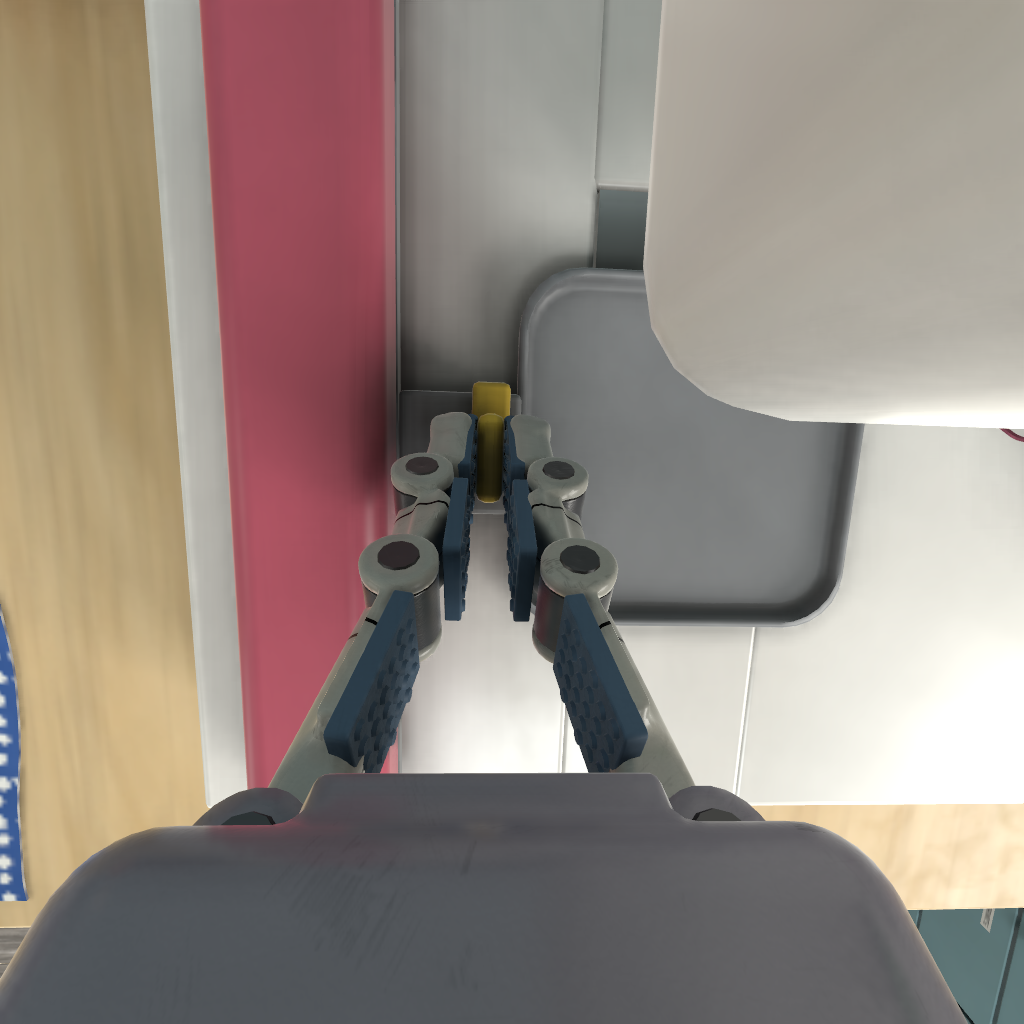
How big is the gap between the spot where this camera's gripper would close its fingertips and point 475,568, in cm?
5.8

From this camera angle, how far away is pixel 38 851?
27.5 cm

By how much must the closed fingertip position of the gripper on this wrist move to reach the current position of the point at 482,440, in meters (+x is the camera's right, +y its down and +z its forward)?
(-0.002, -0.011, 0.004)

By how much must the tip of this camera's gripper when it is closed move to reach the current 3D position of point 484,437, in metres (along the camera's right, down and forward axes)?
(-0.002, -0.012, 0.003)

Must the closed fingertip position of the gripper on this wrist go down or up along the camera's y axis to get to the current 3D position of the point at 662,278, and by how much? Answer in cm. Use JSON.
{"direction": "up", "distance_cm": 2.1}

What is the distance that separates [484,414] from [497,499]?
0.095 ft

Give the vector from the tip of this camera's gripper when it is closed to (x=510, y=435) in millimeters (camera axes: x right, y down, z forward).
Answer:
(6, -12, -2)

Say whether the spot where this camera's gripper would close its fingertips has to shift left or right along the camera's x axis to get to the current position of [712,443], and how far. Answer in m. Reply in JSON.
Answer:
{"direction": "right", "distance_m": 0.078}

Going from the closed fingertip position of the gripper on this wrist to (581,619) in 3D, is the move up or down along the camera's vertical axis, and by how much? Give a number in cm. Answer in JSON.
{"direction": "down", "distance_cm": 2.8}

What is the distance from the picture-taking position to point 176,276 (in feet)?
0.55

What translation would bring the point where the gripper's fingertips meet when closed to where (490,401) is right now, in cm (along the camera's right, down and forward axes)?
(-0.1, -2.5, 1.7)

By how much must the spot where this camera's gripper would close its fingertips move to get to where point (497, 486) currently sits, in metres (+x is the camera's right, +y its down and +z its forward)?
(0.002, 0.002, 0.006)

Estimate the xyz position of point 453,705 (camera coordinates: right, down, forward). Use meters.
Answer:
(-0.023, 0.076, 0.197)

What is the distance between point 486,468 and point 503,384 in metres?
0.03

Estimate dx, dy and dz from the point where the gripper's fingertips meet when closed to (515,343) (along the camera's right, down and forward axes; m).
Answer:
(0.007, -0.049, 0.036)

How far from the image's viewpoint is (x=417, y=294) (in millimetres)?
171

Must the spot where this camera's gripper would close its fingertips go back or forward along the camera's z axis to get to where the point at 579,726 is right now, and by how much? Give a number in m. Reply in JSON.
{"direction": "back", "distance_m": 0.053}

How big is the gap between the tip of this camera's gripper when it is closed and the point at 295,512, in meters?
0.06

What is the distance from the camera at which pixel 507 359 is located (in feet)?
0.58
